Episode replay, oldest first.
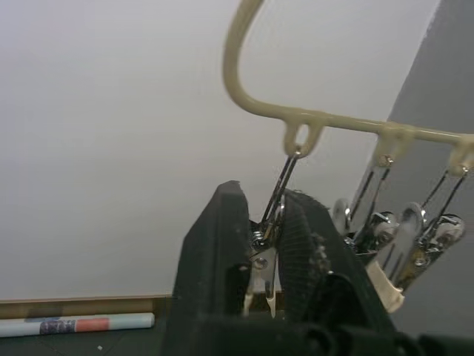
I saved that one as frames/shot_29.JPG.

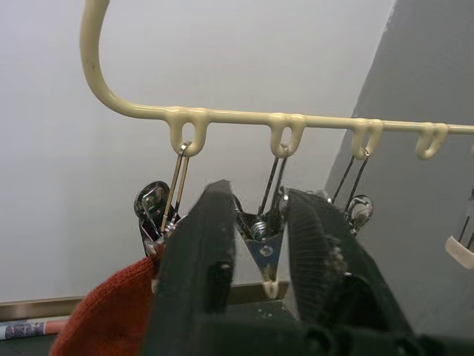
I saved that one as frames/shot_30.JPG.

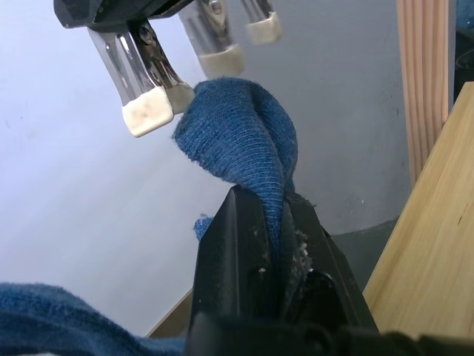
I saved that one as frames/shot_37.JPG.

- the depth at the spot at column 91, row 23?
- approximately 116 mm
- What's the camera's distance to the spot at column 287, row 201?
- approximately 80 mm
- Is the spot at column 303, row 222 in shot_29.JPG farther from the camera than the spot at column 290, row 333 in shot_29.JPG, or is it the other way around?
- the spot at column 303, row 222 in shot_29.JPG
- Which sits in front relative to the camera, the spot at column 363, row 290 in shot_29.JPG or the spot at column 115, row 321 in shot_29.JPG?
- the spot at column 363, row 290 in shot_29.JPG
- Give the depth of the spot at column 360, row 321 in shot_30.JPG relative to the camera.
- approximately 65 mm
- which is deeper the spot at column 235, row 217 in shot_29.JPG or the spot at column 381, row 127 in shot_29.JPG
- the spot at column 381, row 127 in shot_29.JPG
